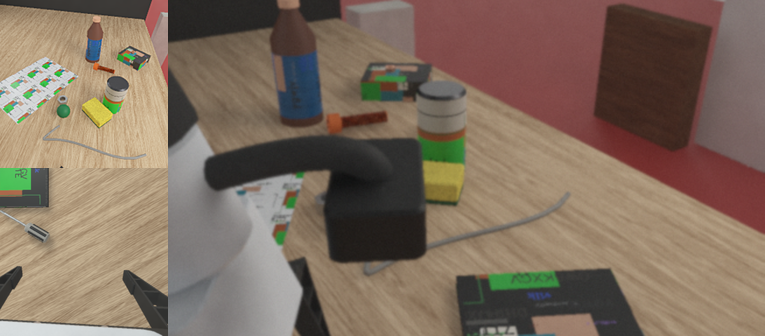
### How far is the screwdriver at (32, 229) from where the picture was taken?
0.23 m.

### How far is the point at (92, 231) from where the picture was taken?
0.27 m.

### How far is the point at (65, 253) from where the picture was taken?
0.27 m.

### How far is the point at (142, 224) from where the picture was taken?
0.28 m.

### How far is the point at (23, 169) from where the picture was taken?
0.22 m.

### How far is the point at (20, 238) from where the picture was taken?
0.25 m.

